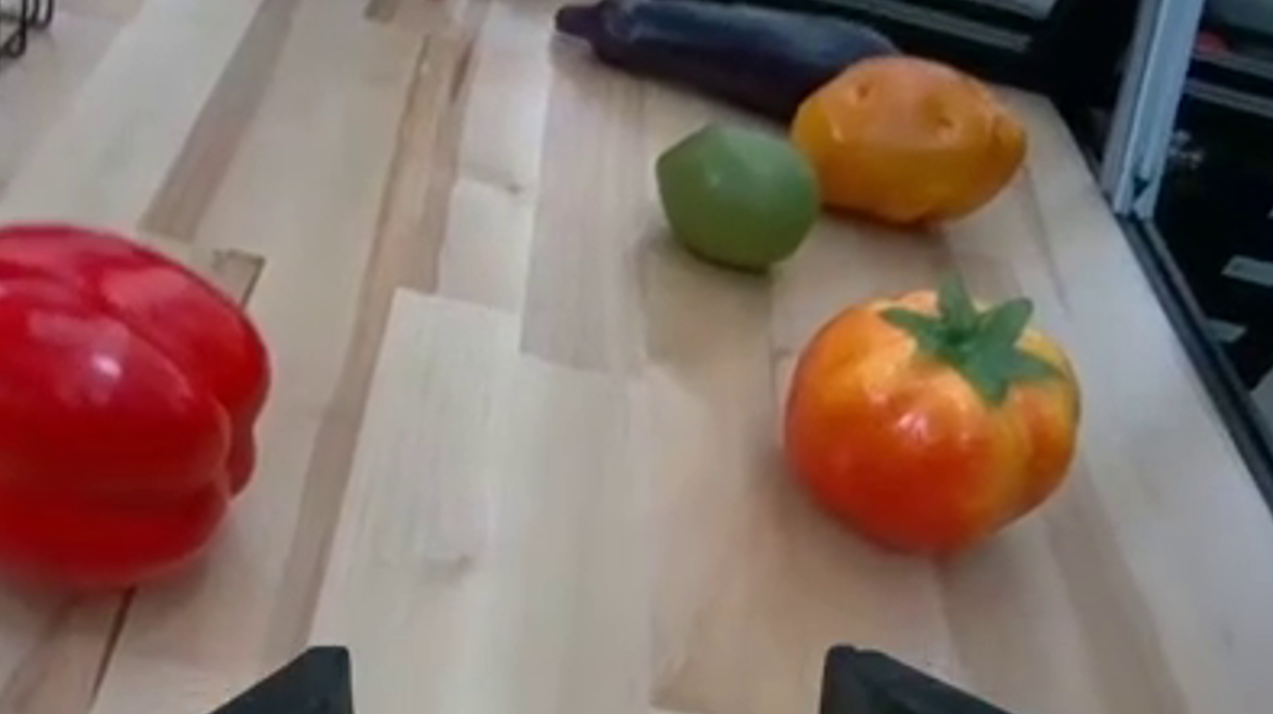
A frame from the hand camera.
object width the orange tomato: 8.0 cm
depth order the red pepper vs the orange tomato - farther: the orange tomato
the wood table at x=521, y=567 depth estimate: 28.7 cm
